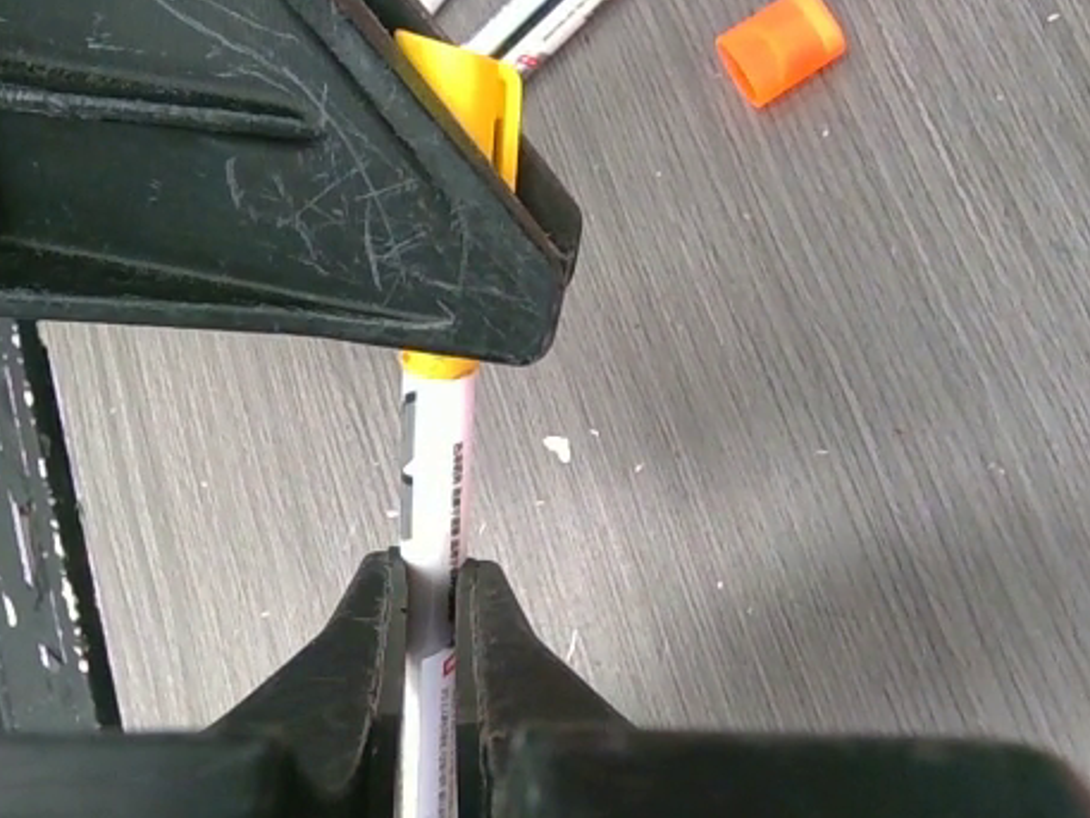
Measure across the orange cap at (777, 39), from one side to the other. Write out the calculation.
Actual size ≈ 2.6 cm
Opposite edges: (759, 10), (804, 81)
Size in pixels = sqrt((804 - 759)^2 + (81 - 10)^2) = 84 px
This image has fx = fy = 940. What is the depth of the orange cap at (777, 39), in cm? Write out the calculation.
Distance = focal length * actual size / size in pixels = 940 * 2.6 / 84 = 29.1 cm
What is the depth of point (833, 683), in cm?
27.8
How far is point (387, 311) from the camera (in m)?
0.111
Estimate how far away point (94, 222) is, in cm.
11.1
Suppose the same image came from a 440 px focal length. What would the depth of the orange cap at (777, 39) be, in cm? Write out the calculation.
Distance = focal length * actual size / size in pixels = 440 * 2.6 / 84 = 13.6 cm
